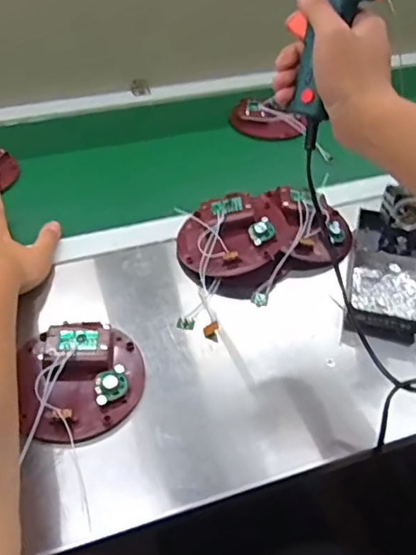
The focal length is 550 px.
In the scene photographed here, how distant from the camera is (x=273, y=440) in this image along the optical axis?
71.6 cm

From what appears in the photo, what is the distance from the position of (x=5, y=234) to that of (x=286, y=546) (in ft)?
1.45

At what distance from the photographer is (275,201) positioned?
652 millimetres

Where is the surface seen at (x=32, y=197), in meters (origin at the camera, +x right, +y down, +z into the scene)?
(-0.274, -0.125, 0.845)

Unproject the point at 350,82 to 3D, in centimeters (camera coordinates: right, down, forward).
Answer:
(10.9, -15.0, 41.7)

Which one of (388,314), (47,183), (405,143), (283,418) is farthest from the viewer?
(47,183)

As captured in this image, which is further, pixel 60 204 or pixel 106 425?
pixel 60 204

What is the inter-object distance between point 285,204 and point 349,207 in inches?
3.45

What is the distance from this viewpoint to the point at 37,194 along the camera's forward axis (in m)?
0.85

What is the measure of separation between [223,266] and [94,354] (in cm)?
16.9

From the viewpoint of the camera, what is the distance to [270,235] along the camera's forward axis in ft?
1.98

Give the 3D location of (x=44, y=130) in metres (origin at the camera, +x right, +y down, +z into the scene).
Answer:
(-0.256, -0.231, 0.842)

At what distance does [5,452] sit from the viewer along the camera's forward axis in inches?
13.16

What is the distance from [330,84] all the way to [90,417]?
340 mm

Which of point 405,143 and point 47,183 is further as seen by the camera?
point 47,183

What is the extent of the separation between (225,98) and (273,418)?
1.558 ft

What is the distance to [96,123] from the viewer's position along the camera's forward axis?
0.86 m

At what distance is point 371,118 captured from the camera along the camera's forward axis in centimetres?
40.9

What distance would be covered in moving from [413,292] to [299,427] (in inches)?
9.60

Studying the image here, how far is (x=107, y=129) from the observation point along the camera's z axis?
864 millimetres

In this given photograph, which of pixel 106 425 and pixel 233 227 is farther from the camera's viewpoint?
pixel 233 227

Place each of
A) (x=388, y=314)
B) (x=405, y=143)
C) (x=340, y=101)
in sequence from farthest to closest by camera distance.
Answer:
(x=388, y=314) > (x=340, y=101) > (x=405, y=143)

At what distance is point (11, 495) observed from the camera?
0.32 meters
